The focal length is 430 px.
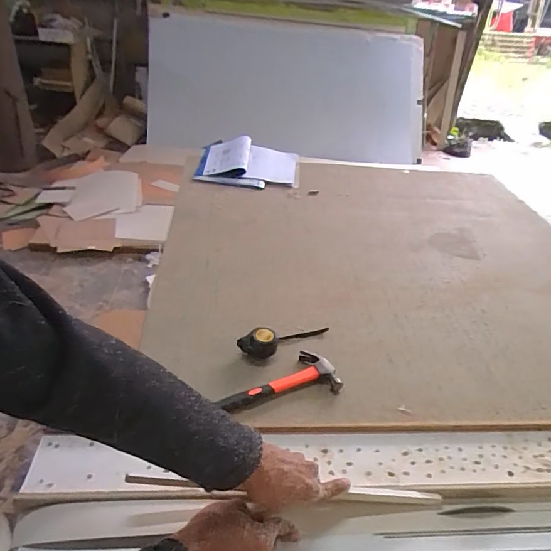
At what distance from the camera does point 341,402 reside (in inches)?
29.50

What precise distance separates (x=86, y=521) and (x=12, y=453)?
1110 millimetres

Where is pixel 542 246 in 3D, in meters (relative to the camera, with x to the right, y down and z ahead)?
(0.763, -0.083, 1.225)

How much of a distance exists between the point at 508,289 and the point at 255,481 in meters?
0.84

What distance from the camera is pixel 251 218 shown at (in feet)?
4.02

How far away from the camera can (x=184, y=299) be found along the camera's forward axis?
94.9cm

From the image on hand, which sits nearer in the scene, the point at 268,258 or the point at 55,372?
the point at 55,372

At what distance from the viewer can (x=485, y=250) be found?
120.8 centimetres

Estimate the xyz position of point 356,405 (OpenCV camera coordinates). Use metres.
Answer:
(0.141, 0.226, 0.746)

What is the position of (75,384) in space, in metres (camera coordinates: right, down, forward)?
(-0.160, 0.087, 0.343)

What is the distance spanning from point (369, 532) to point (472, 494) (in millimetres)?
167

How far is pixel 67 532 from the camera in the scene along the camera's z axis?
0.53 m

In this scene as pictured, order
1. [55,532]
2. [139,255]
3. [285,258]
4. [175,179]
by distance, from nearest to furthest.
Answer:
1. [55,532]
2. [285,258]
3. [139,255]
4. [175,179]

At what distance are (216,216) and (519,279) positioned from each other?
823 millimetres

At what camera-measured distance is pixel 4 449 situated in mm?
1412

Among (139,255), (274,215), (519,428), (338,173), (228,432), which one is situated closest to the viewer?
(228,432)

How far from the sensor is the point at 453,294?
103.9cm

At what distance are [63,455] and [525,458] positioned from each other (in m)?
0.69

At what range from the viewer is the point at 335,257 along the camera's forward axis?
1.09 m

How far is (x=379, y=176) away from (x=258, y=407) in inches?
42.38

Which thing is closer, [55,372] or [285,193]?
[55,372]

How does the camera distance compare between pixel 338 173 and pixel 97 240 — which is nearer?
pixel 338 173

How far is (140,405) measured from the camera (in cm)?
39.1
